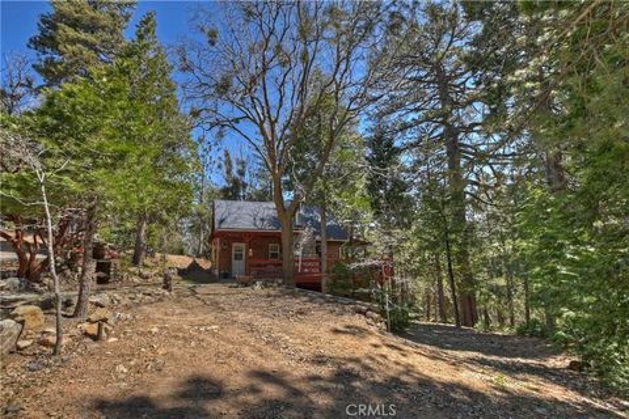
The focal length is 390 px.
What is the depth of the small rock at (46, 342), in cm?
585.7
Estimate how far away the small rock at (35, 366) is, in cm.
526.2
